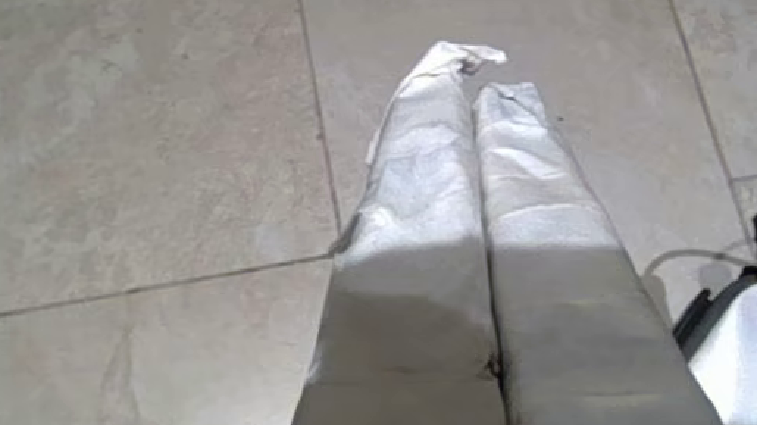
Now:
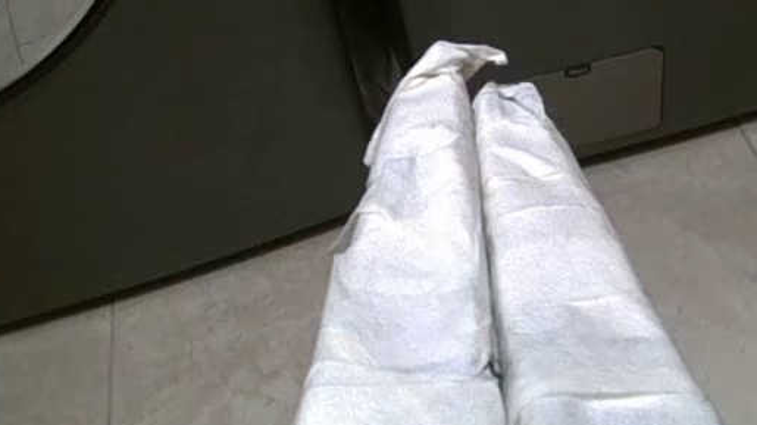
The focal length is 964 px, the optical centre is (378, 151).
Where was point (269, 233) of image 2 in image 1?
out of view
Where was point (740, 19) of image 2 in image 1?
out of view
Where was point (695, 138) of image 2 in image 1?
out of view
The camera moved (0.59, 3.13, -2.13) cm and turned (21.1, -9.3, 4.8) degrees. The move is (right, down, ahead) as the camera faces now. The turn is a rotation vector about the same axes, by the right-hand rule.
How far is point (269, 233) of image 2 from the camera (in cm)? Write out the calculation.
Same point in image 1: out of view, so can't triangulate
Estimated depth ≈ 100.3 cm
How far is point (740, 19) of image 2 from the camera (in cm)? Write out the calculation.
Same point in image 1: out of view, so can't triangulate
Estimated depth ≈ 90.2 cm
